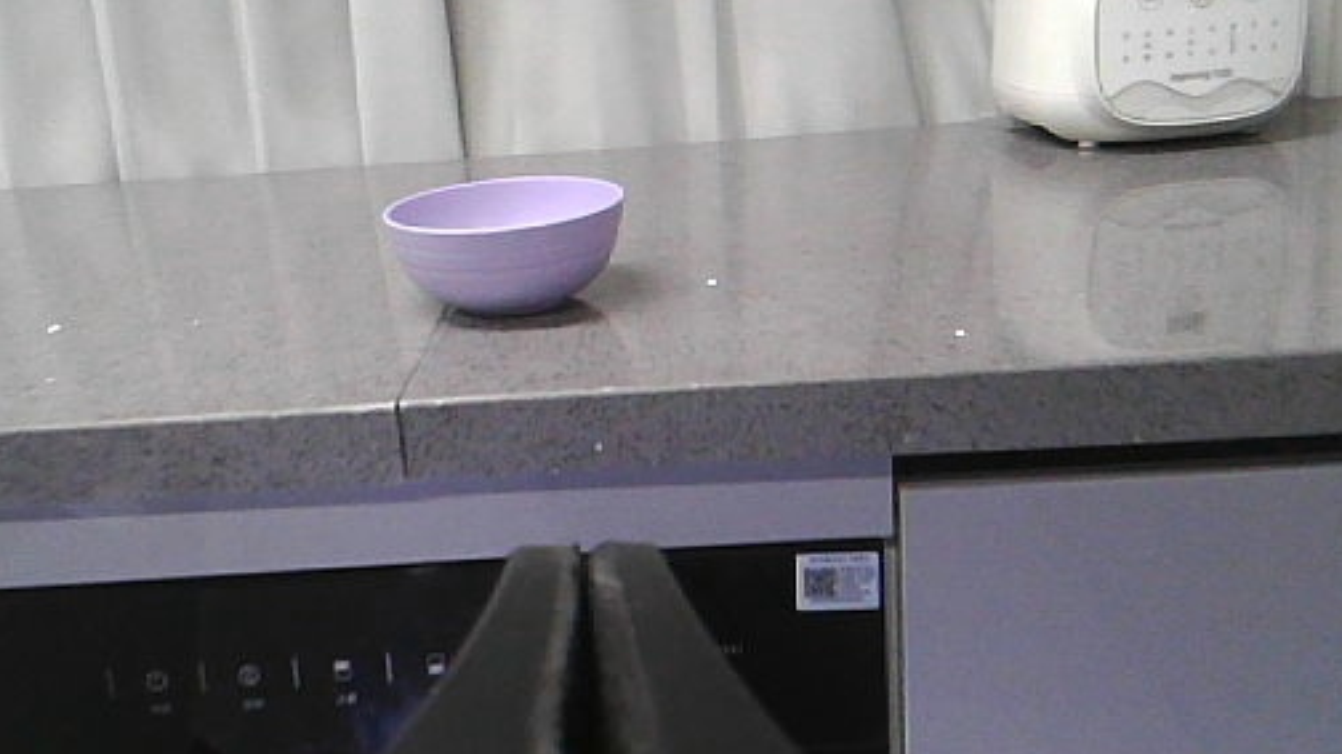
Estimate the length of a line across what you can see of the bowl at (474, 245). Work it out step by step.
Real size ≈ 11.8 cm
Edge pixels: (392, 245), (613, 245)
Size in pixels = 613 - 392 = 221 px
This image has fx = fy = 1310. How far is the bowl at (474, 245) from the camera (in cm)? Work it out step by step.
Depth = focal length * real size / size in pixels = 1310 * 11.8 / 221 = 69.9 cm
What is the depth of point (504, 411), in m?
0.60
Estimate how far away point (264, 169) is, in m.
1.23
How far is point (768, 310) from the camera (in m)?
0.69
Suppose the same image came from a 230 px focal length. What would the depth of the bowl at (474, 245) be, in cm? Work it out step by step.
Depth = focal length * real size / size in pixels = 230 * 11.8 / 221 = 12.3 cm
